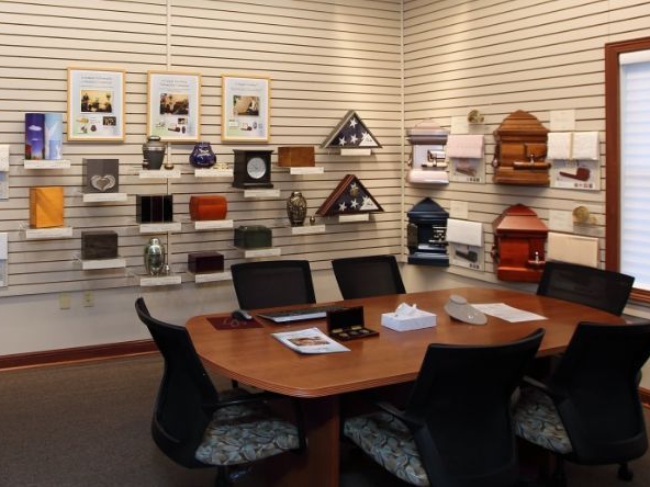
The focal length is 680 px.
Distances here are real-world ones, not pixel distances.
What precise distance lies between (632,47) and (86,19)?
13.1 ft

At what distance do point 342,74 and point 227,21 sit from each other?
1.19 meters

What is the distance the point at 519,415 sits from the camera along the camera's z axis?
10.2 ft

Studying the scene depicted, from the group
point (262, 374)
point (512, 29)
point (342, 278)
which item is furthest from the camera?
point (512, 29)

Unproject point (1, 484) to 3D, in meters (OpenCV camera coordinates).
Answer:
(-1.60, 1.19, 3.38)

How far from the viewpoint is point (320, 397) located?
2563mm

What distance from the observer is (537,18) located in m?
5.19

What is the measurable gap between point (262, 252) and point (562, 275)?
2529 mm

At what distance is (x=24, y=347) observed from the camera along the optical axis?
5.25 metres

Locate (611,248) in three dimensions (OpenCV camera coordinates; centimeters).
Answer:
(197, 3, 464)

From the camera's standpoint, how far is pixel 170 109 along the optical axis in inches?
220

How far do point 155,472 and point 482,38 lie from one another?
14.0 feet

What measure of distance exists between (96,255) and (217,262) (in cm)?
97

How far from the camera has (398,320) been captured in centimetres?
339

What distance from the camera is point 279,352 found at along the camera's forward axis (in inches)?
118

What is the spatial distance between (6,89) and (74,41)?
24.9 inches

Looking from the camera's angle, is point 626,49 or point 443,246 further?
point 443,246

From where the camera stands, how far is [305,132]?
20.5 ft

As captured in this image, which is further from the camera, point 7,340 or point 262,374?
point 7,340

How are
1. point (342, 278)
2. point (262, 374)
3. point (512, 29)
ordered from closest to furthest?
1. point (262, 374)
2. point (342, 278)
3. point (512, 29)

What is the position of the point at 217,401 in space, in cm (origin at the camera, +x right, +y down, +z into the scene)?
(-42, 62, 267)

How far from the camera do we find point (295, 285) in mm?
4241
